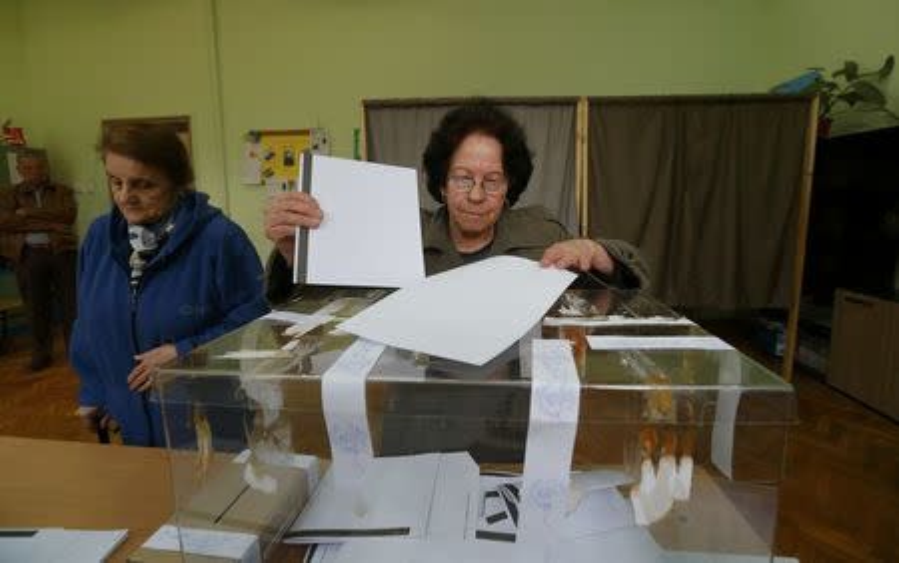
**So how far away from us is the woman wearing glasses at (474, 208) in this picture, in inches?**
Somewhere near 50.9 in.

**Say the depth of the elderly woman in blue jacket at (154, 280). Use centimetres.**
159.7 cm or so.

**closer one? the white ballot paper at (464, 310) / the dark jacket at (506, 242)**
Going with the white ballot paper.

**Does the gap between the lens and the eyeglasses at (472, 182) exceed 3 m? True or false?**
false

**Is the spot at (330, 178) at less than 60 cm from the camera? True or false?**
false

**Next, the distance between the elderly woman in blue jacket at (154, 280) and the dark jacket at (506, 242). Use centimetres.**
92.8 cm or so.

